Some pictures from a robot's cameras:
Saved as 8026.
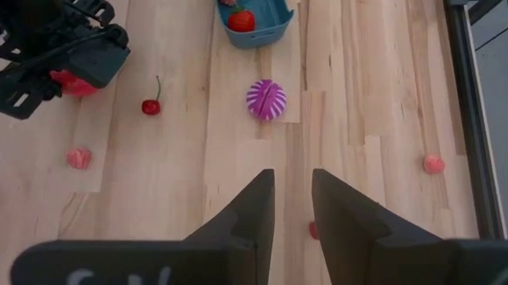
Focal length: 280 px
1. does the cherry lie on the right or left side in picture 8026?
left
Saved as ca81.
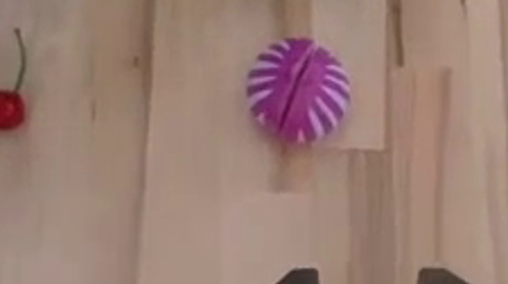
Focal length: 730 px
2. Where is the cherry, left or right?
left
